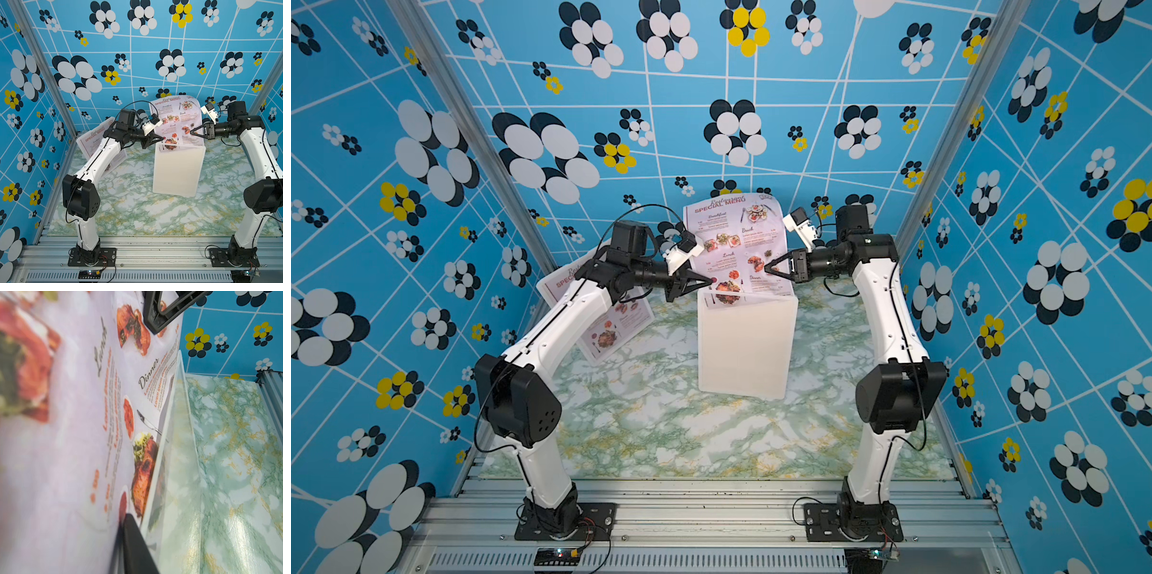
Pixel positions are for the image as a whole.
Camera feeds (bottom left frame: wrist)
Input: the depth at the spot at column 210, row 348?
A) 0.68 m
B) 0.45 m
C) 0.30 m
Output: A) 0.68 m
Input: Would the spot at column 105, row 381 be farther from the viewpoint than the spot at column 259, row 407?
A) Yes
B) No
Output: B) No
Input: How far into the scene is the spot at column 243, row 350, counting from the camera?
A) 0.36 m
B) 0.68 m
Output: B) 0.68 m
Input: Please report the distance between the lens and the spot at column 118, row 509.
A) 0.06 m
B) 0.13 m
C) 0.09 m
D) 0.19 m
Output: C) 0.09 m
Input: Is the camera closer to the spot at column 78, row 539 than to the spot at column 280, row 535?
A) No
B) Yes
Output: B) Yes
